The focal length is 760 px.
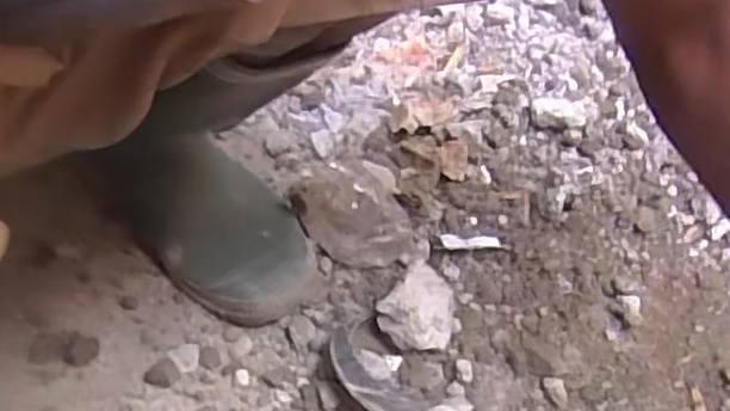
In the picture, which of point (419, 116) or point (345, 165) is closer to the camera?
point (345, 165)

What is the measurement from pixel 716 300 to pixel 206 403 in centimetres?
39.9

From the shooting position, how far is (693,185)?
651 millimetres

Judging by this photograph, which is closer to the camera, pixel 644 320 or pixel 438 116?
pixel 644 320

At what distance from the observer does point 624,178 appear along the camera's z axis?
0.65 m

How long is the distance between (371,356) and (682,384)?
9.05 inches

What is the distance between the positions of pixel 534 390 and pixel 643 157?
24.7 centimetres

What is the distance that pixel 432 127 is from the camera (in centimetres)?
68.3

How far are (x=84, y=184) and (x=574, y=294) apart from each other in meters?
0.41

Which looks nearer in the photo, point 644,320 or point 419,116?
point 644,320

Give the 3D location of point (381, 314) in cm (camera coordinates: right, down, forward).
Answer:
(1.1, 7.7, 53.4)

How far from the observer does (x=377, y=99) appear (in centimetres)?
71.7

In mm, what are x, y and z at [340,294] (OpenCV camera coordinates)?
(-19, 69, 589)

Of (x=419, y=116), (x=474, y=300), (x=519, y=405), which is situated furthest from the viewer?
(x=419, y=116)

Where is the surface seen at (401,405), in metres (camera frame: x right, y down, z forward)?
(0.024, 0.130, 0.495)

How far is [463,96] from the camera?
27.84 inches

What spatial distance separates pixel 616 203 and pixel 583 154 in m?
0.06

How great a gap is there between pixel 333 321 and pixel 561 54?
14.68 inches

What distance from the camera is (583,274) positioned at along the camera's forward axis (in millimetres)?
604

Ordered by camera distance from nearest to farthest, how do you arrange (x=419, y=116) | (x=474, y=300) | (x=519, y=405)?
(x=519, y=405) < (x=474, y=300) < (x=419, y=116)

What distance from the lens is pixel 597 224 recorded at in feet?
2.02

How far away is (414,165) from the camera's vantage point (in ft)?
2.12

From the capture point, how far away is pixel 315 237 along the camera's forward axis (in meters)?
0.61
